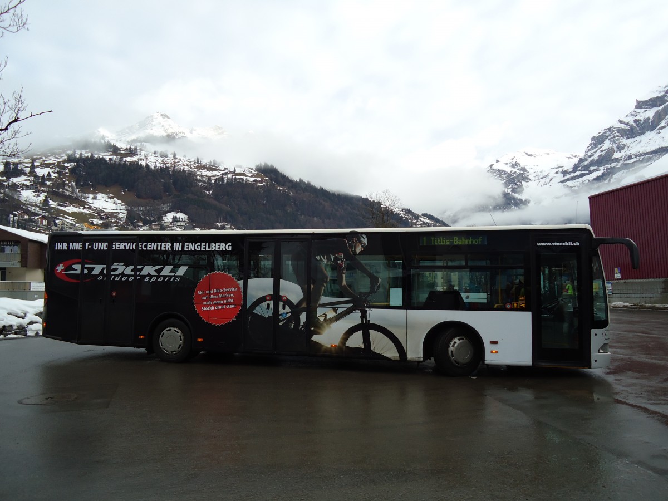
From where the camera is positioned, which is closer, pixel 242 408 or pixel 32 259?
pixel 242 408

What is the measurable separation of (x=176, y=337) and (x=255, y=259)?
2.45 metres

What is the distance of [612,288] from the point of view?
3694 cm

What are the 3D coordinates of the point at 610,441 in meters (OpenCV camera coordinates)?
(3.05, 2.11, 5.41)

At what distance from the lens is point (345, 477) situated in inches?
171

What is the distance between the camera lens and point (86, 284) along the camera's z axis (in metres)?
10.7

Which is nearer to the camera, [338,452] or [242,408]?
[338,452]

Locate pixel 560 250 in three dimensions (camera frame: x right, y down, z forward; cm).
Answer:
(410, 1, 888)

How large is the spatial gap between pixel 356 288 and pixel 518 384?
3.35 m

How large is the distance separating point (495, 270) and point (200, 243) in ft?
19.3

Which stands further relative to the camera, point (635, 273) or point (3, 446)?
point (635, 273)

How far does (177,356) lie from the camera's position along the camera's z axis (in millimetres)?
10375

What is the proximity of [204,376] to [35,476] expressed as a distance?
4.82 meters

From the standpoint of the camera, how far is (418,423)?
608 cm

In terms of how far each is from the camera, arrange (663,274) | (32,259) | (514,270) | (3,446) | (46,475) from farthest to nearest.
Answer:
1. (32,259)
2. (663,274)
3. (514,270)
4. (3,446)
5. (46,475)

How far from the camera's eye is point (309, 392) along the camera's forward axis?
25.8ft

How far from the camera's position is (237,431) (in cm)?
575

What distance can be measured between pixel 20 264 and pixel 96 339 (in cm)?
7040

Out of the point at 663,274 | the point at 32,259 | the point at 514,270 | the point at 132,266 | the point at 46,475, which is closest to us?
the point at 46,475

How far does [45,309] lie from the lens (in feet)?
35.8

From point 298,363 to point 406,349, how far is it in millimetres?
2792

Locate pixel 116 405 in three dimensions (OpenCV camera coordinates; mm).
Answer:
(-3075, 2193, 6930)

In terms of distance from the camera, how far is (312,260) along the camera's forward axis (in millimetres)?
9703
